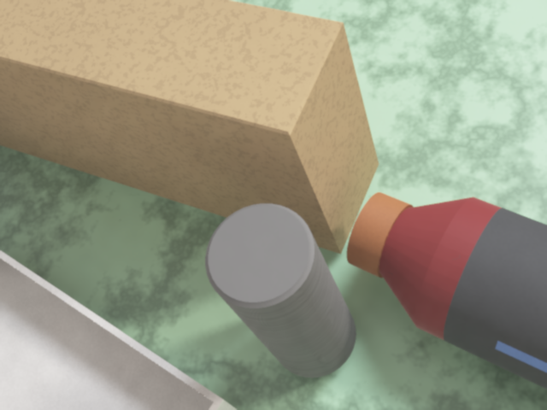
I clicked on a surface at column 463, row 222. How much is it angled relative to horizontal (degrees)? approximately 17 deg
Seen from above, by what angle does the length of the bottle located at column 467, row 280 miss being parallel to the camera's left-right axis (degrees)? approximately 31 deg
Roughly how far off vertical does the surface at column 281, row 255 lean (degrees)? approximately 90 deg
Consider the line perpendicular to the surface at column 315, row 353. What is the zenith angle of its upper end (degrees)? approximately 90 deg
